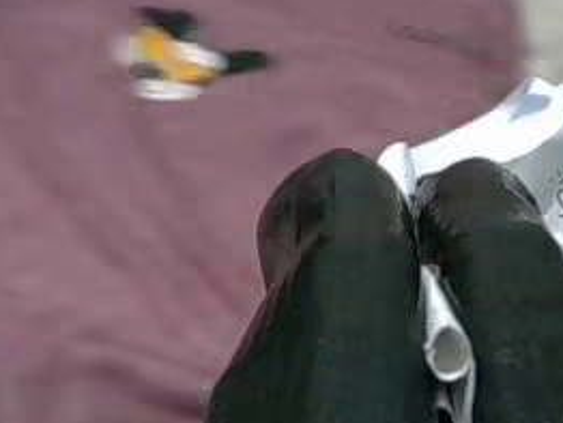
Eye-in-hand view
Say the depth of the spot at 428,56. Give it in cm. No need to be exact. It's about 74 cm away.
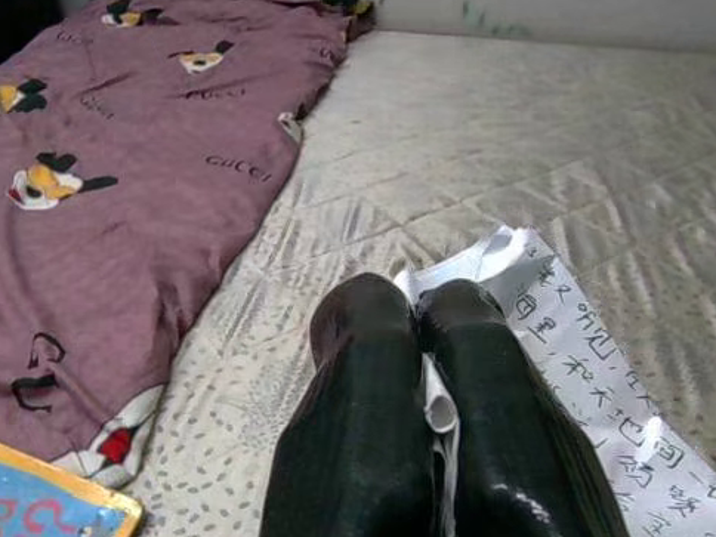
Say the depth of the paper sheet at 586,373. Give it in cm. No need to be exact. It's about 12 cm away.
